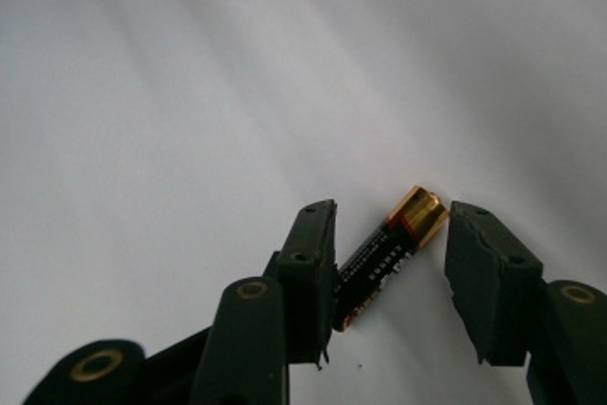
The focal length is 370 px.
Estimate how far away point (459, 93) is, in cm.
12.7
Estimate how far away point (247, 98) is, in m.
0.144
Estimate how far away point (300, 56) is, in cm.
14.2
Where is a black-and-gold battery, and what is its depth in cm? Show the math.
Pixel: (390, 253)
Opposite edges: (365, 242), (395, 271)
Size in pixels = √((395 − 365)² + (271 − 242)²) = 42 px
Physical size ≈ 1.2 cm
Distance = focal length × physical size / size in pixels = 370 × 1.2 / 42 = 10.6 cm
